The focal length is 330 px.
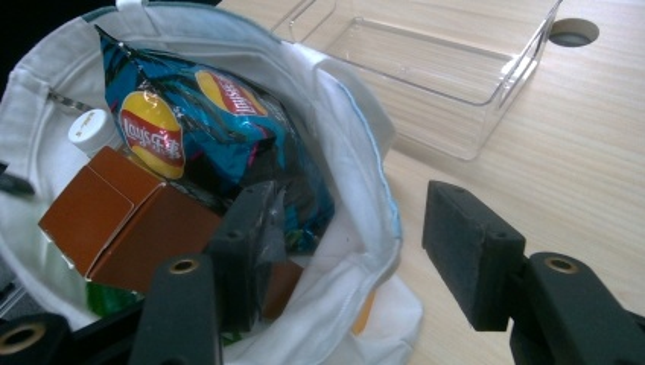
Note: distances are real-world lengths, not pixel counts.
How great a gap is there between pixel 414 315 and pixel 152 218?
0.670 ft

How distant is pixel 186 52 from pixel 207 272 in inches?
7.84

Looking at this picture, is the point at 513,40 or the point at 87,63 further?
the point at 513,40

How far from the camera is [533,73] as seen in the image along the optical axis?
34.9cm

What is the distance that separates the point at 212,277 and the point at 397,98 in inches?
13.96

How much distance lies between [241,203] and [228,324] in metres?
0.030

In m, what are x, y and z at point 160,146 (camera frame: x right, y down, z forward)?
(-0.086, -0.020, 0.174)

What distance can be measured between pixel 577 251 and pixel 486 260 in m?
0.249

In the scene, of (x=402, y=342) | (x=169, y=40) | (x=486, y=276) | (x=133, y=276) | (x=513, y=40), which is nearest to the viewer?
(x=486, y=276)

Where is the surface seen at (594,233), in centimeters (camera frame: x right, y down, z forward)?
(21.6, 3.9, 26.0)

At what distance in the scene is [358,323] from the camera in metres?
0.258

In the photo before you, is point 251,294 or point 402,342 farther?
point 402,342

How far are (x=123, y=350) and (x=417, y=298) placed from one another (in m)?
0.241

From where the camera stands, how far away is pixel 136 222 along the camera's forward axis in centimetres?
13.6

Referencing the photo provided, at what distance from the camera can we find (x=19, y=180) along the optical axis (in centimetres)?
19.8

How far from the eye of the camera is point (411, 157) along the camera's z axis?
337mm

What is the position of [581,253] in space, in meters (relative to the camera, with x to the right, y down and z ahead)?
(0.203, 0.053, 0.255)

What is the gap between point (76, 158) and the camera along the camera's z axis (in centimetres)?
23.1

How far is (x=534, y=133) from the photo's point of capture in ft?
1.033

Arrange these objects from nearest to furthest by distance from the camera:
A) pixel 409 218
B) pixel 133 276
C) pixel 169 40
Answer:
pixel 133 276, pixel 169 40, pixel 409 218

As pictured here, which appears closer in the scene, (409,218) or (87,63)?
(87,63)

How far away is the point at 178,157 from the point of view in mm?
173

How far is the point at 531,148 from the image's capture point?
1.011 ft
